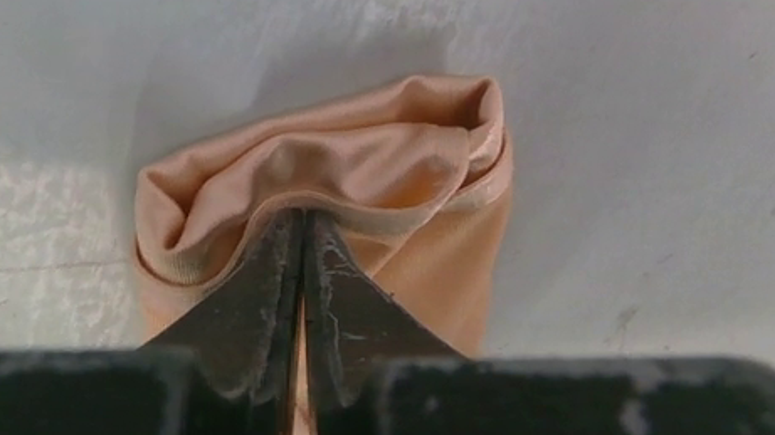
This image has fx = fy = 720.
gripper has to go right for the cloth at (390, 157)?
=> yes
Find the distance between the cloth and the camera. Answer in centimetres. A rough figure will do. Number only.
=> 14
